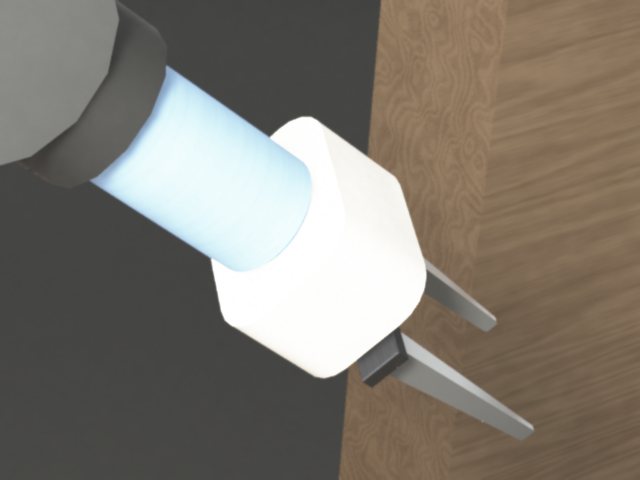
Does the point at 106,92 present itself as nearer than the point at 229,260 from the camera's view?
Yes

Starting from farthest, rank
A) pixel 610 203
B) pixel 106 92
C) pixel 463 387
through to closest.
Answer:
pixel 610 203 > pixel 463 387 > pixel 106 92

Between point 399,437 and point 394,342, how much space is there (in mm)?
960

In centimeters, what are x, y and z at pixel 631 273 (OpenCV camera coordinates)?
(24.9, 2.7, 160.6)

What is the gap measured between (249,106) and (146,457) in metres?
0.884

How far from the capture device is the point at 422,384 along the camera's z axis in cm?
71.9

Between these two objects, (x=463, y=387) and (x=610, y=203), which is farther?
(x=610, y=203)

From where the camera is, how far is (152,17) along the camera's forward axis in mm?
3337

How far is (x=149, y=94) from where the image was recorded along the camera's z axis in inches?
25.00

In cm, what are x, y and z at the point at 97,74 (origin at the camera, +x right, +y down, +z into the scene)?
(-6.8, -5.1, 61.7)

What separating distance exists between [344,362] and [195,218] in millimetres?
79

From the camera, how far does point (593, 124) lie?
149.2cm

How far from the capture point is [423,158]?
59.59 inches

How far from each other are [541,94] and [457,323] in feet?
0.647

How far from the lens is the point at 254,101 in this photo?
3.110 m

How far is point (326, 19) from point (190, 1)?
0.233 m

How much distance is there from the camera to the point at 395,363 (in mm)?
695

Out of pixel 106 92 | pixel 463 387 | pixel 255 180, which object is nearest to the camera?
pixel 106 92

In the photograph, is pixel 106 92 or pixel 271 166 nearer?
pixel 106 92

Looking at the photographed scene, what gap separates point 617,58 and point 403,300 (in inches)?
32.19

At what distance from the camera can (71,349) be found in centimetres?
252.0

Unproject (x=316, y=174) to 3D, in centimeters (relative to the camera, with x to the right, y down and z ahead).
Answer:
(-0.1, -2.3, 69.7)

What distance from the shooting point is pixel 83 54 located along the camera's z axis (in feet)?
2.002
